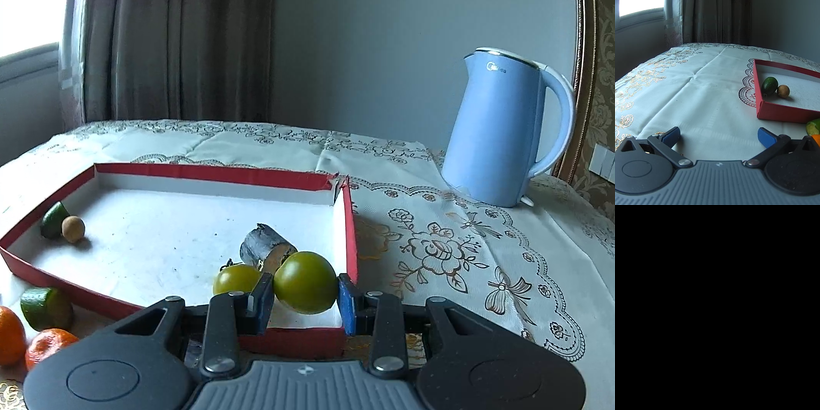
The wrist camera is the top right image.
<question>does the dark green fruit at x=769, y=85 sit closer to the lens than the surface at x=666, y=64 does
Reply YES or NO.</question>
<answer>YES</answer>
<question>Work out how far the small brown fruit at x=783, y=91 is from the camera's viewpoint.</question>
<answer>From the look of it, the small brown fruit at x=783, y=91 is 19.5 centimetres from the camera.</answer>
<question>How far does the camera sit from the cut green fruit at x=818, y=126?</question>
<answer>From the look of it, the cut green fruit at x=818, y=126 is 11.6 centimetres from the camera.</answer>
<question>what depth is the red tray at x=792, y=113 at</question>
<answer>From the lens, the red tray at x=792, y=113 is about 14.5 centimetres away.</answer>
